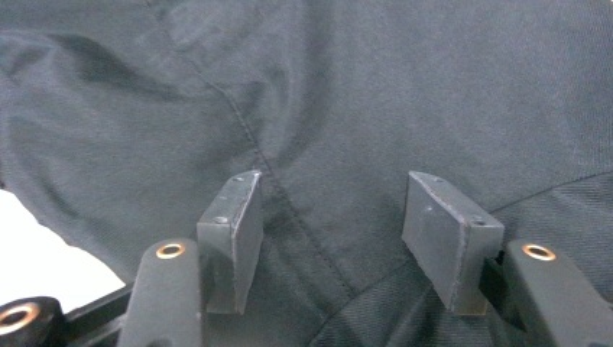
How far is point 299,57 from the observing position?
0.579ft

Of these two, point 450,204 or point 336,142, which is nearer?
point 450,204

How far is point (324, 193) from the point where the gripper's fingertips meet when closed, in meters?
0.026

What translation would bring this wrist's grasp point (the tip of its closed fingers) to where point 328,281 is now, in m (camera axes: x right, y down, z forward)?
(0.000, 0.034, 0.005)

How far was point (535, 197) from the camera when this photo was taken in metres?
0.110

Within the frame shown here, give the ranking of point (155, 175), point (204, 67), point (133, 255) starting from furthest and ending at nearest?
1. point (204, 67)
2. point (155, 175)
3. point (133, 255)

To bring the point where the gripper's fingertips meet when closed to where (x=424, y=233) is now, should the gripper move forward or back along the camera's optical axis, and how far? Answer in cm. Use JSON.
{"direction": "back", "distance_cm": 2.3}

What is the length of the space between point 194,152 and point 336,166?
0.246 feet

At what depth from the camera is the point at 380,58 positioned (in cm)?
16.7

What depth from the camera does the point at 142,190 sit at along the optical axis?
157 mm

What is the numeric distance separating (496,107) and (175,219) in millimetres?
153

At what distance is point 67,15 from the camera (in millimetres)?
223

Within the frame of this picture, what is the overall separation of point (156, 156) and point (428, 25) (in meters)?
0.160

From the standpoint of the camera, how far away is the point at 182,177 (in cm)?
15.8

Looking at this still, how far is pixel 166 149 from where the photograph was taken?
166 mm

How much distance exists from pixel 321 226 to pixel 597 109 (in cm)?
11.7

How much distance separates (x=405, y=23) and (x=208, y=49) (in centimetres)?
11.7

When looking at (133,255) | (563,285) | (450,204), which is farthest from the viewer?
(133,255)

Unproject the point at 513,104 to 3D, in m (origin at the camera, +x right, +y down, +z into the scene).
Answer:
(0.090, -0.030, 0.135)

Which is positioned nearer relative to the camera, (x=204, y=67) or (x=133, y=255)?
(x=133, y=255)

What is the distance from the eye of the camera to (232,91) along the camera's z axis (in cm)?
17.8

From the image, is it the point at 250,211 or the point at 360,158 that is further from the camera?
the point at 360,158

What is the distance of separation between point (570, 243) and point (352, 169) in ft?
0.261

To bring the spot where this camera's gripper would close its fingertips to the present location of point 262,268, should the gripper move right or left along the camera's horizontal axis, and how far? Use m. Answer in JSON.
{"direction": "left", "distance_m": 0.026}

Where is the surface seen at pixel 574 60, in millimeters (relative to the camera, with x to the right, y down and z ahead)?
(114, -48, 132)

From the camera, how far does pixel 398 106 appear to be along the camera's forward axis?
15.3 centimetres

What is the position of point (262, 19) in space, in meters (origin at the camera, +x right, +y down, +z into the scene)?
(-0.027, -0.094, 0.192)
